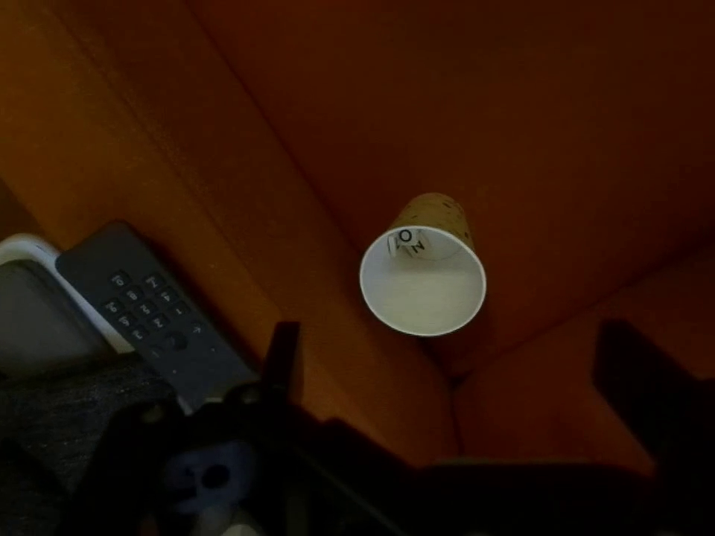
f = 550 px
the cup seen at [424, 286] observed depth	0.44 meters.
the dark remote seen at [160, 316] observed depth	0.27 meters.
the point at [95, 84] observed depth	0.27 meters.
